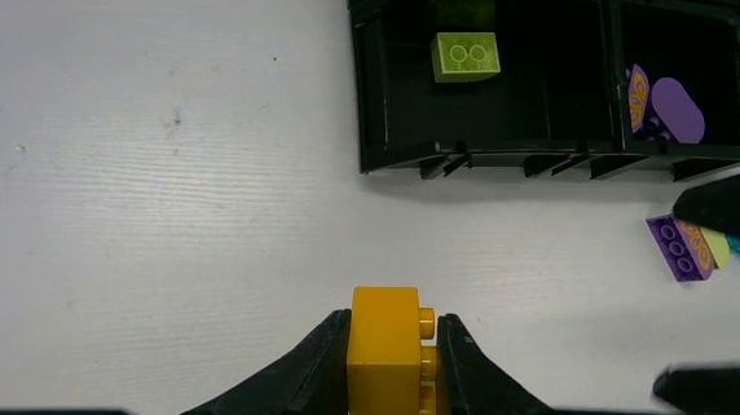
The green brick @ 463,57 is roughly four centimetres across.
In reality, the purple brick @ 679,239 is three centimetres wide.
Measured along its longest side, the green brick @ 463,57 is about five centimetres.
From one end to the other, the purple brick @ 679,239 is roughly six centimetres.
